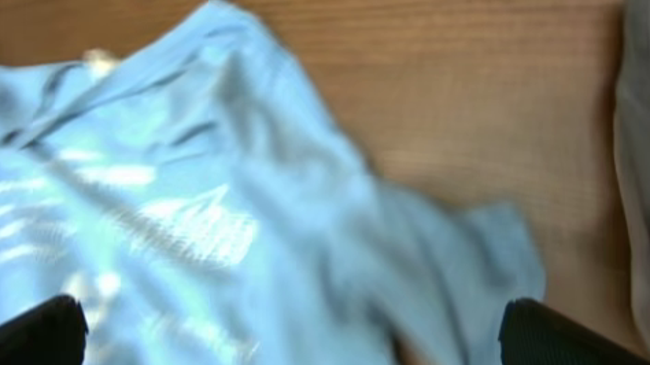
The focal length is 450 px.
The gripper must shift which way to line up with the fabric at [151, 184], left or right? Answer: left
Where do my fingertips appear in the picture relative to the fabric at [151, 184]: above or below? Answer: below
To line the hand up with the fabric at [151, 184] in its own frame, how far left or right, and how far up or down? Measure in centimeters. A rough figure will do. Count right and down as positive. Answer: -11, 9
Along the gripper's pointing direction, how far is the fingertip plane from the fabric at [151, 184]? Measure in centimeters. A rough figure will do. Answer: 22
